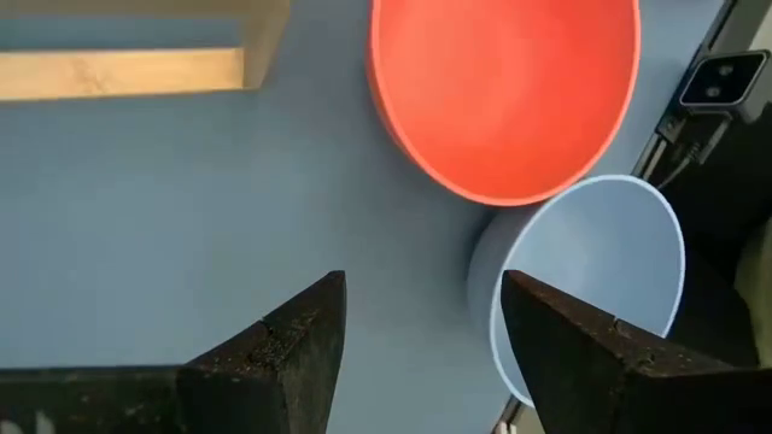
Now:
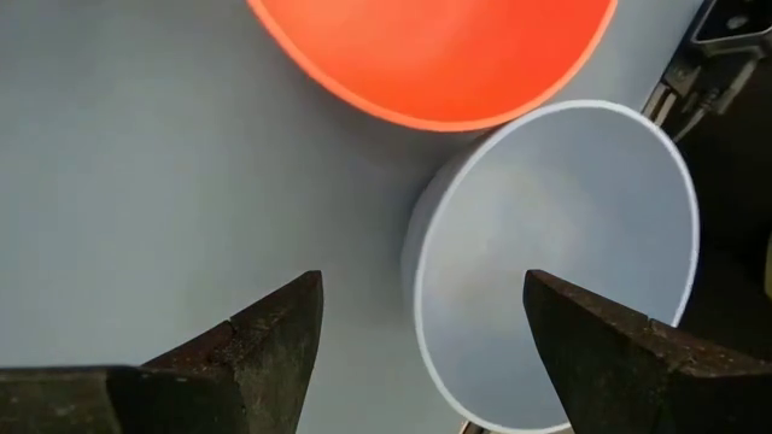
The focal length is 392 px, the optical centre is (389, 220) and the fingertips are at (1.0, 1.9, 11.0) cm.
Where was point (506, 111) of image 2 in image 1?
[547, 191]
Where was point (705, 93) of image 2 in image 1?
[689, 145]
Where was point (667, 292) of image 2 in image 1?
[661, 302]
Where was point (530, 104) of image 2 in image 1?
[563, 184]
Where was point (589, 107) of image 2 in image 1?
[610, 180]
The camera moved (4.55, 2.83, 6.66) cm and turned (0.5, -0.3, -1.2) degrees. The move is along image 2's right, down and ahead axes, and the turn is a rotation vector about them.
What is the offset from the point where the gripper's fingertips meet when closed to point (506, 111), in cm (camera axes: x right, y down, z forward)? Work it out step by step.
In image 1: (547, 191)
Lens distortion: small
Without the rotation = (547, 191) rotated by (-0.5, 0.3, 1.2) degrees = (550, 198)
Disparity in y = 198 − 111 = 87 px
Pixels from centre = 198 − 220 = -22 px
Depth = (focal length × move down − pixels from centre × move ahead) / disparity = (392 × 2.83 − (-22) × 6.66) / 87 = (1109.36 − (-146.52)) / 87 = 1255.88 / 87 = 14.4 cm
Right of the camera = (x − centre x) × depth / focal length = (506 − 389) × 14.4 / 392 = 4.3 cm
Down from the camera = (y − centre y) × depth / focal length = (111 − 220) × 14.4 / 392 = -4.0 cm
Offset = (right, down, depth) − fingertips = (4.3, -4.0, 14.4) − (1.0, 1.9, 11.0) = (3.3, -5.9, 3.4) cm
Between the fingers? no
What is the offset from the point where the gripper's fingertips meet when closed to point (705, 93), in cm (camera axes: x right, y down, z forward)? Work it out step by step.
In image 1: (689, 145)
Lens distortion: small
Without the rotation = (689, 145) rotated by (-0.5, 0.3, 1.2) degrees = (693, 155)
Disparity in y = 155 − 93 = 62 px
Pixels from centre = 155 − 220 = -65 px
Depth = (focal length × move down − pixels from centre × move ahead) / disparity = (392 × 2.83 − (-65) × 6.66) / 62 = (1109.36 − (-432.9)) / 62 = 1542.26 / 62 = 24.9 cm
Right of the camera ≈ 20.4 cm
Down from the camera ≈ -8.2 cm
Offset = (right, down, depth) − fingertips = (20.4, -8.2, 24.9) − (1.0, 1.9, 11.0) = (19.4, -10.1, 13.9) cm
Between the fingers? no
